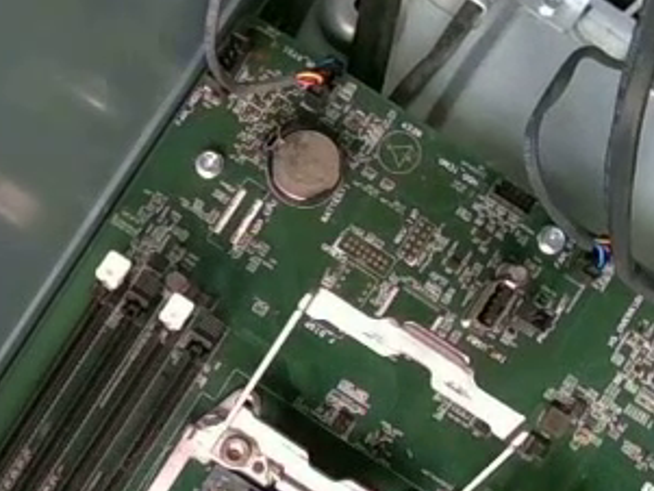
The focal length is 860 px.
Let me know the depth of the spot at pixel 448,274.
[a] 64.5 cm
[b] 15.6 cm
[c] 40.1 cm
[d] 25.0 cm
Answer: [d]
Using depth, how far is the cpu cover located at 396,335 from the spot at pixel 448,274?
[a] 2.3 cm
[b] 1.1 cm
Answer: [a]
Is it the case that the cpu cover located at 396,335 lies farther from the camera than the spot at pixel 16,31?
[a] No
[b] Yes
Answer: [b]
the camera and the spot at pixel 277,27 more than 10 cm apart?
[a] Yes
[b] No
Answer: [a]
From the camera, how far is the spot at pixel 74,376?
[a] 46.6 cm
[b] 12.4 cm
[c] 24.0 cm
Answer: [c]
